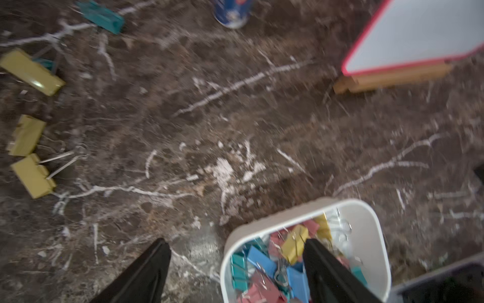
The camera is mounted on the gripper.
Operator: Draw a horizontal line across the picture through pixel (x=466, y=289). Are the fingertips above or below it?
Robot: Above
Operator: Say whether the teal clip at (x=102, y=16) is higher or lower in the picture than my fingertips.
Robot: Higher
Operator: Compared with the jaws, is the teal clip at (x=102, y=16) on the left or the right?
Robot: Left
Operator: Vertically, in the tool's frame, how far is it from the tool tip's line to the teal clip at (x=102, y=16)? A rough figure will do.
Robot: 14cm up
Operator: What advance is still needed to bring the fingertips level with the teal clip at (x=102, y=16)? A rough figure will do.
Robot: ~24cm
